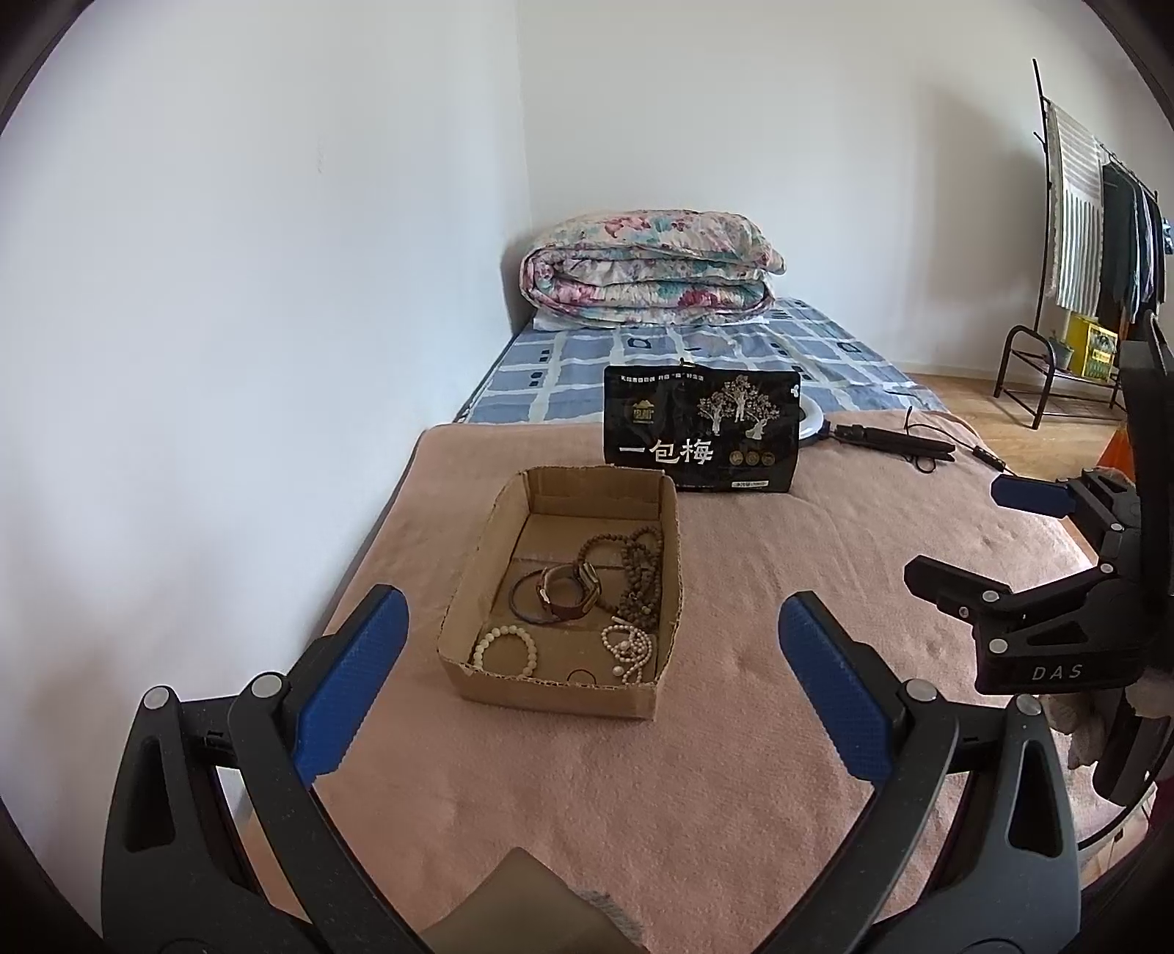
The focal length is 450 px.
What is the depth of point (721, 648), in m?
0.354
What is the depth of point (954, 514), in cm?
45.1
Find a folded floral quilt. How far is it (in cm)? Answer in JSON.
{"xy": [646, 268], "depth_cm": 115.5}
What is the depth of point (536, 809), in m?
0.246
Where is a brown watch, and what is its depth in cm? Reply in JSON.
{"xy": [567, 589], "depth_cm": 42.0}
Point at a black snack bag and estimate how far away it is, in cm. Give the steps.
Location: (701, 439)
Endpoints: (697, 491), (707, 366)
Size in the image = √((707 − 697)² + (491 − 366)²) = 125 px
Real size ≈ 15.0 cm
Depth = focal length × real size ÷ size in the image = 450 × 15.0 ÷ 125 = 54.0 cm
